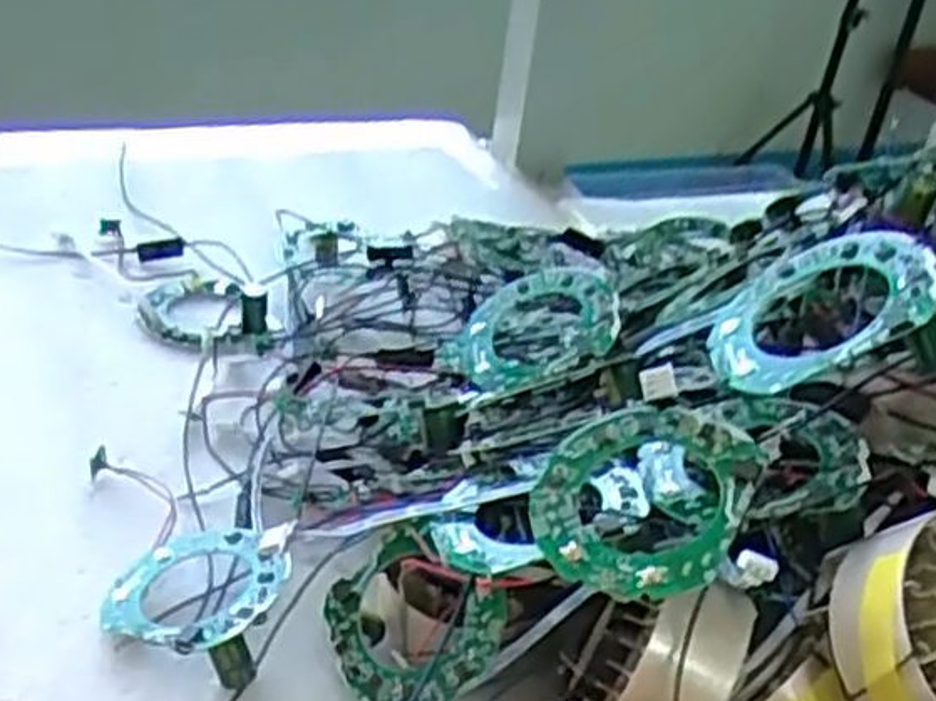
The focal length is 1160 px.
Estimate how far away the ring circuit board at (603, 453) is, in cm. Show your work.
Opposite edges: (529, 494), (752, 494)
Actual span ≈ 6.3 cm
Span in pixels = 752 - 529 = 223 px
Depth = focal length * actual span / span in pixels = 1160 * 6.3 / 223 = 32.8 cm
